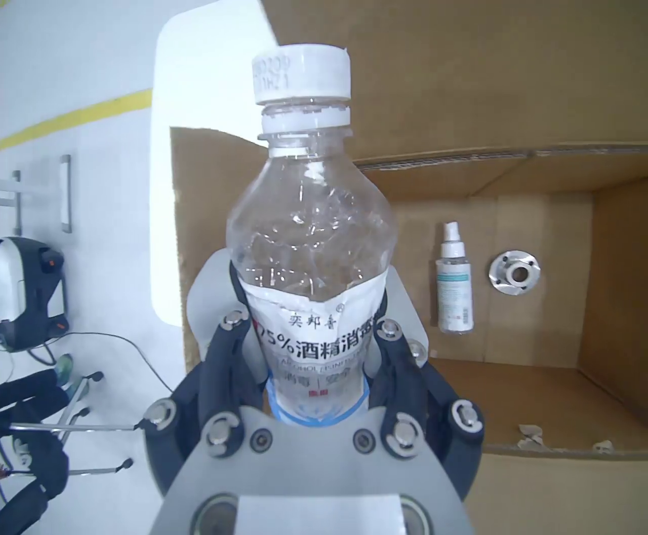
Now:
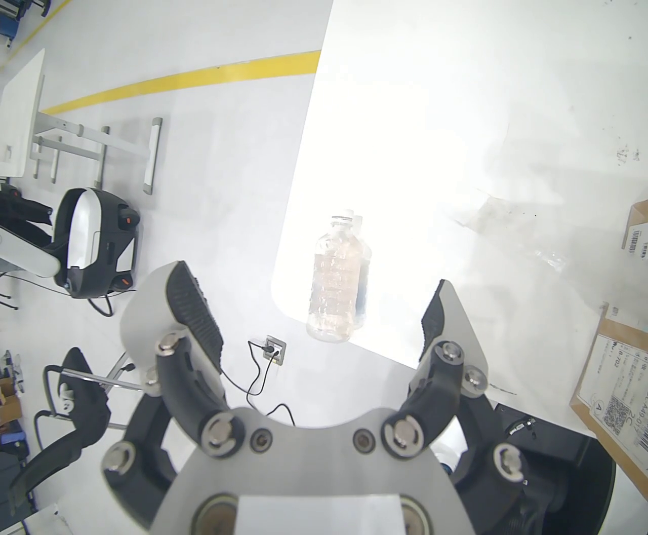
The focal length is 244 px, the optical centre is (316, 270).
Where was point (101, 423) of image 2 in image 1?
[62, 470]
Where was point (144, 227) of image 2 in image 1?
[70, 267]
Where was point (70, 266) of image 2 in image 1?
[1, 321]
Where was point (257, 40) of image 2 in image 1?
[149, 69]
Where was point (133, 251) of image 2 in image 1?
[63, 292]
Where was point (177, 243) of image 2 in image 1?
[103, 278]
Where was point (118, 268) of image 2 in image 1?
[50, 314]
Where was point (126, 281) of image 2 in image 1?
[62, 325]
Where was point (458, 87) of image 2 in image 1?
[246, 121]
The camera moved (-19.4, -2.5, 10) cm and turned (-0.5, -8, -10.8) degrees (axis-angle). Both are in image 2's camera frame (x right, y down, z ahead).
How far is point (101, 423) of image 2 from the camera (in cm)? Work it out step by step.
Same point in image 1: (62, 470)
Lens distortion: too large to triangulate
Estimated depth ~ 111.1 cm
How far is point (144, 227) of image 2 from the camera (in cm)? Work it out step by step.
Same point in image 1: (70, 267)
Lens distortion: too large to triangulate
Estimated depth ~ 154.8 cm
